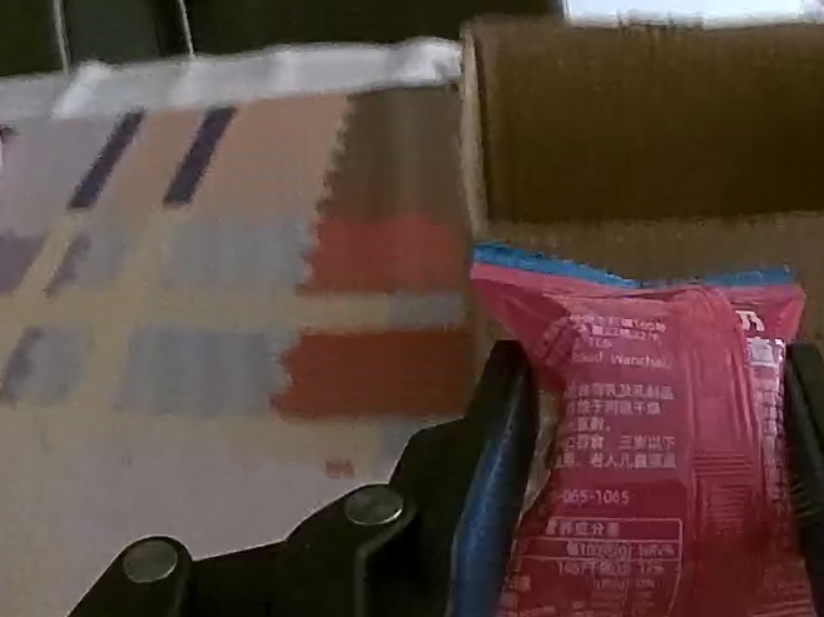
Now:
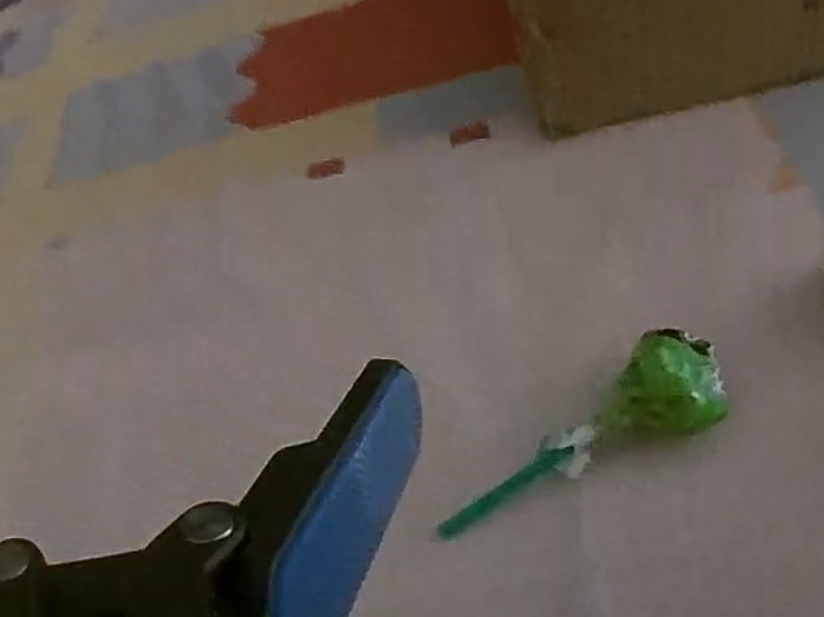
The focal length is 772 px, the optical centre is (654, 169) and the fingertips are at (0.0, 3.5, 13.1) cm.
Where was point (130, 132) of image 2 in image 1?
[186, 385]
